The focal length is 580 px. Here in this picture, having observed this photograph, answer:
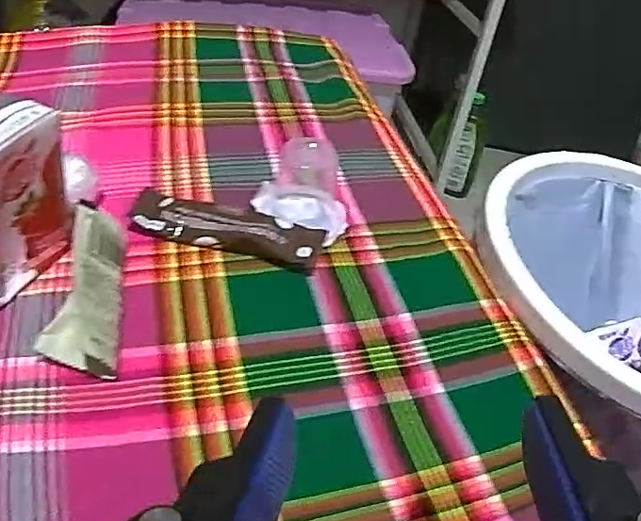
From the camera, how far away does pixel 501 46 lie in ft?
4.157

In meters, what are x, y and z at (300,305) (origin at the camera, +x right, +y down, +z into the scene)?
(-0.009, 0.019, 0.247)

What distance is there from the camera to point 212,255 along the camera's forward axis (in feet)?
0.858

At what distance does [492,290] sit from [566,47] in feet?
4.076

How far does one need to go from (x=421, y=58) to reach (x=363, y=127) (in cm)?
105.7

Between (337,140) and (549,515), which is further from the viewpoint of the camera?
(337,140)

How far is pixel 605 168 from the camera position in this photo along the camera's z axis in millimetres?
386

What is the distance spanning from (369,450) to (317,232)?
0.110 meters

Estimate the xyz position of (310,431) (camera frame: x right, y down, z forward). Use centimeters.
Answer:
(-0.4, 6.1, 20.0)

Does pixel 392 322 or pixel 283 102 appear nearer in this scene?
pixel 392 322

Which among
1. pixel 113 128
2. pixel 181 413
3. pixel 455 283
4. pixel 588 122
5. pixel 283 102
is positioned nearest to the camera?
pixel 181 413

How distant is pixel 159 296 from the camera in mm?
239

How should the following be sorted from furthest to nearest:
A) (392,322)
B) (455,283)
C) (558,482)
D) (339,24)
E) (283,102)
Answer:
(339,24) > (283,102) > (455,283) > (392,322) > (558,482)

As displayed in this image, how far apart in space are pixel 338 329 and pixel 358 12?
1.051 m

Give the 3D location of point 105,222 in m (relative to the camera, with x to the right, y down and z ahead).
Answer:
(-0.094, -0.016, 0.241)

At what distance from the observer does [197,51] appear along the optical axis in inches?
16.71

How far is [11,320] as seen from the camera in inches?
8.46

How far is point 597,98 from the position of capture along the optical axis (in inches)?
53.15

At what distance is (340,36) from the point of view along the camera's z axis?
101.5cm

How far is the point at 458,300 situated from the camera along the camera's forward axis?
26.0 cm

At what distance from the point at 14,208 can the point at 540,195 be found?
1.049 ft

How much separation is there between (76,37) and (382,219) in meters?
0.299

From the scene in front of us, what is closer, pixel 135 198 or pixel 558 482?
pixel 558 482
